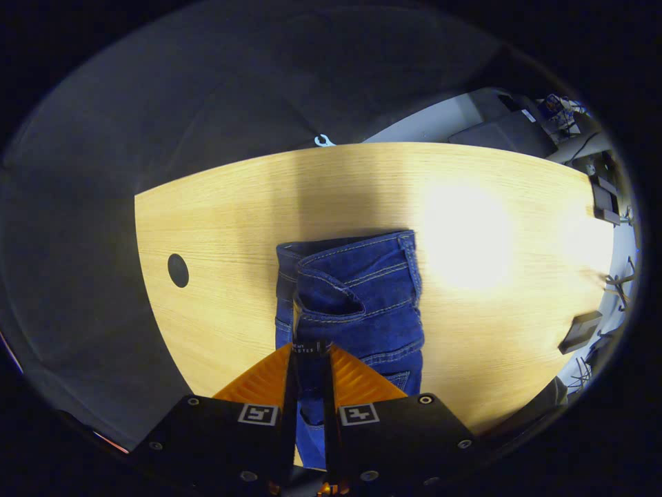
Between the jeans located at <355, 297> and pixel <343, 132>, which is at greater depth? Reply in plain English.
Pixel <343, 132>, I'd say.
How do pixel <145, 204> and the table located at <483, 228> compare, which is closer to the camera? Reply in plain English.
It looks like the table located at <483, 228> is nearer.
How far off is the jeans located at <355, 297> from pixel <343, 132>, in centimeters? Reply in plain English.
~71.1 centimeters
